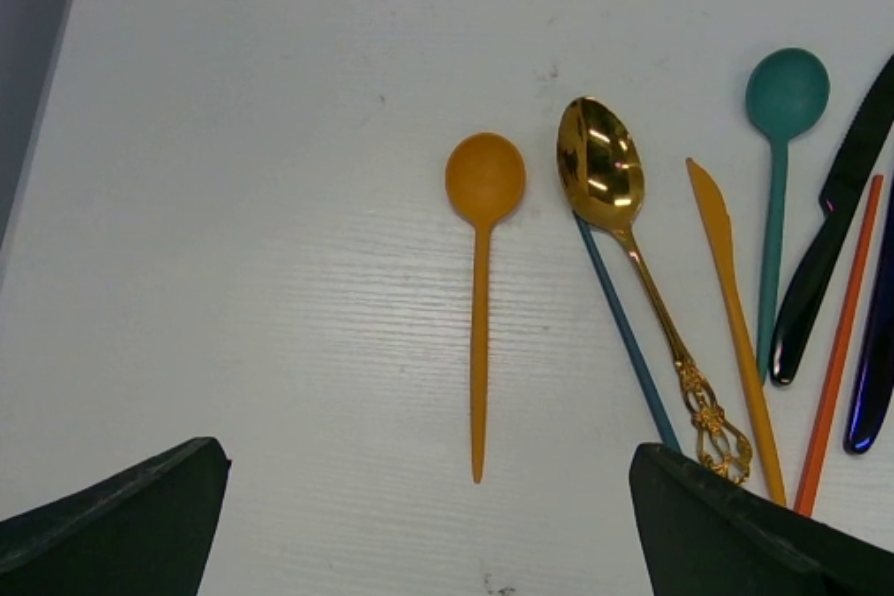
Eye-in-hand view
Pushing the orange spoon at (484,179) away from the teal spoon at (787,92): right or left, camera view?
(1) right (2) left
2
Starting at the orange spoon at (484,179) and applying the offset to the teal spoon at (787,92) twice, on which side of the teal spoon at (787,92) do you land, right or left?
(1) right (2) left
1
